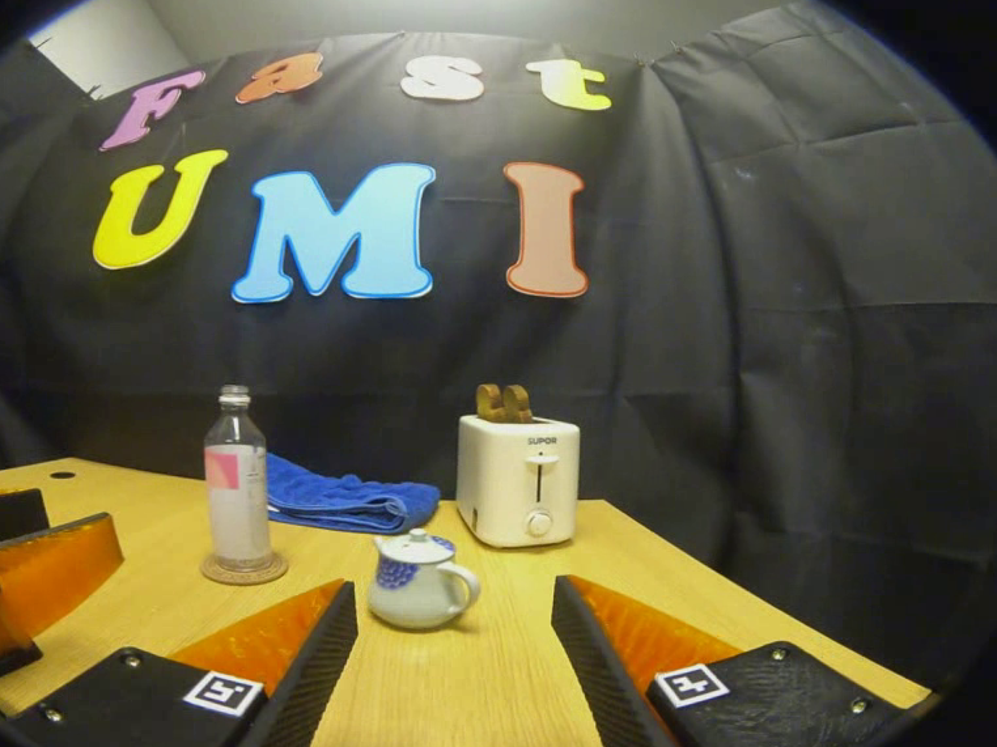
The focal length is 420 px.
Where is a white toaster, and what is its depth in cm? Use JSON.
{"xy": [517, 457], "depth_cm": 46.3}
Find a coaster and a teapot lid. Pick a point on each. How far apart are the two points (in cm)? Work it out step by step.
Coaster: pixel (238, 577), depth ≈ 33.7 cm
Teapot lid: pixel (412, 548), depth ≈ 31.3 cm
Difference across the image ≈ 18.4 cm
Depth difference = 33.7 - 31.3 = 2.4 cm
Distance = √(difference across the image² + depth difference²) = √(18.4² + 2.4²) = 18.6 cm
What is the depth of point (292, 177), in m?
0.642
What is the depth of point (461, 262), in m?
0.673
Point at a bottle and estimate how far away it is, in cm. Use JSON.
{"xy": [238, 499], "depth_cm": 34.0}
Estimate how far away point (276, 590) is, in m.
0.333
